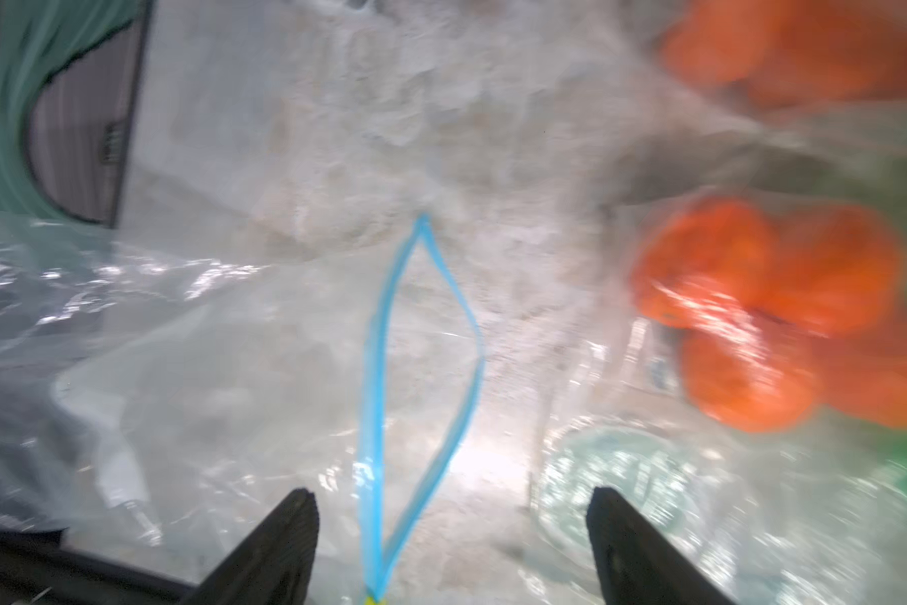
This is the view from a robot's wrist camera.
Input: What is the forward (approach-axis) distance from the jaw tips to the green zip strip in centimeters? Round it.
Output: 24
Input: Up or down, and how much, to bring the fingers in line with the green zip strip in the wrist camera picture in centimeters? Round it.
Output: 14 up
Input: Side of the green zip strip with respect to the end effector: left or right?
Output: left
